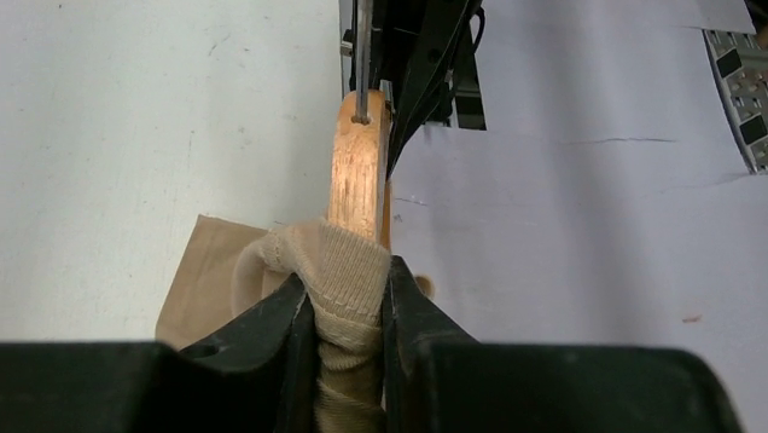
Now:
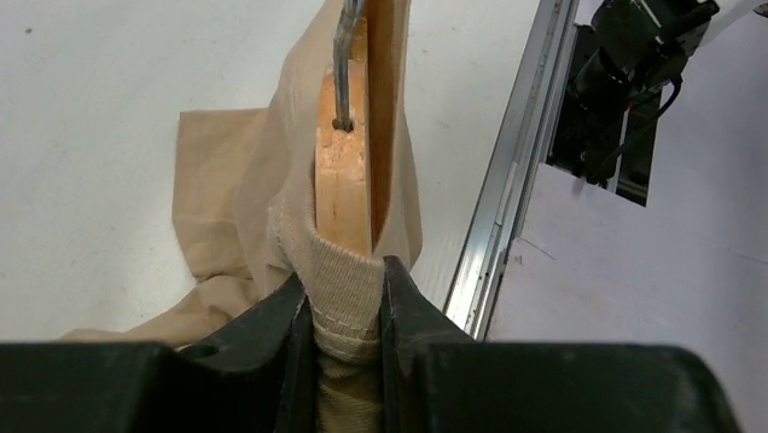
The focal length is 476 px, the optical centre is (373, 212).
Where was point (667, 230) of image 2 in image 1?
[508, 144]
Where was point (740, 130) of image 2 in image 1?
[539, 34]
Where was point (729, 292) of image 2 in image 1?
[568, 177]
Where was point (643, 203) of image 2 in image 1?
[483, 127]
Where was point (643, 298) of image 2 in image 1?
[506, 209]
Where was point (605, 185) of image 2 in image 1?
[448, 123]
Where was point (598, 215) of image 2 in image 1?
[450, 152]
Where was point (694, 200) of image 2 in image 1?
[522, 109]
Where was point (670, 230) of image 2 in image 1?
[511, 142]
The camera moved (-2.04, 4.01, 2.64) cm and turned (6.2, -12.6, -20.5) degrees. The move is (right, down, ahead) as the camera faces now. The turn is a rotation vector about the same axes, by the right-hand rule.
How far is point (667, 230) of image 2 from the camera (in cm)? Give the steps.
Match in image 1: (508, 144)
Lens distortion: small
Without the rotation = (508, 144) rotated by (-6.2, 12.6, 20.5) degrees = (636, 267)
Parallax in y = 267 - 230 = 37 px
Pixels from centre = 267 - 212 = 55 px
Depth = (focal length × move down - pixels from centre × move ahead) / parallax = (476 × 4.01 - 55 × 2.64) / 37 = (1908.76 - 145.2) / 37 = 1763.56 / 37 = 47.7 cm
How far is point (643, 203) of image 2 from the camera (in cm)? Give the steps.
Match in image 1: (483, 127)
Lens distortion: small
Without the rotation = (483, 127) rotated by (-6.2, 12.6, 20.5) degrees = (613, 240)
Parallax in y = 240 - 203 = 37 px
Pixels from centre = 240 - 212 = 28 px
Depth = (focal length × move down - pixels from centre × move ahead) / parallax = (476 × 4.01 - 28 × 2.64) / 37 = (1908.76 - 73.92) / 37 = 1834.84 / 37 = 49.6 cm
